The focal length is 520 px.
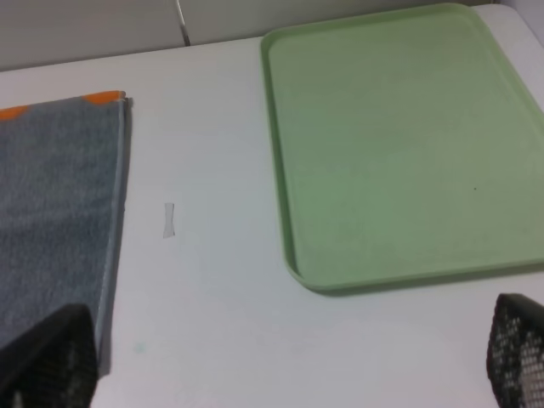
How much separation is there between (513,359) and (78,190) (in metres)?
0.463

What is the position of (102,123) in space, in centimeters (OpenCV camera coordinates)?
(-18.5, -8.8, 56.2)

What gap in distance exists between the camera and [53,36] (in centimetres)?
62.4

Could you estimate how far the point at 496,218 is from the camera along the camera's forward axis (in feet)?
1.474

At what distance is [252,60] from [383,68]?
15.4 cm

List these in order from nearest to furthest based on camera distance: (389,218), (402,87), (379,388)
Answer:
(379,388) → (389,218) → (402,87)

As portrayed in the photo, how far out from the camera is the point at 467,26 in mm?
627

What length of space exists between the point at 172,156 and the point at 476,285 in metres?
0.312

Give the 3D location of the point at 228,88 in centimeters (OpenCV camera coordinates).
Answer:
(-5.2, -13.3, 59.5)

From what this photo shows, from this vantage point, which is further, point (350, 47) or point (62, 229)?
point (350, 47)

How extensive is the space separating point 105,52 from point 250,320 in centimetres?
41.5

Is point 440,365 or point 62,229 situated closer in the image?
point 440,365

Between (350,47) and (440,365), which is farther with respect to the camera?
(350,47)

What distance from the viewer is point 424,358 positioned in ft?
1.242

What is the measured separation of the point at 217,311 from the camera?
0.416m

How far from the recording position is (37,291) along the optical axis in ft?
1.426

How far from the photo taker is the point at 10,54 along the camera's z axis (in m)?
0.637

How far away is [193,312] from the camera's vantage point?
1.371 ft

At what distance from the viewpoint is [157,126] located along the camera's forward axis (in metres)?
0.565

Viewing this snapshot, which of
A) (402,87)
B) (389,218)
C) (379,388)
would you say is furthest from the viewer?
(402,87)

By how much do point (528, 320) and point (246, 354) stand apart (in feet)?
1.039

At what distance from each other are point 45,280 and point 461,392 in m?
0.338

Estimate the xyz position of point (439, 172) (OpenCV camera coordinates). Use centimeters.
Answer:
(15.4, -3.0, 48.6)
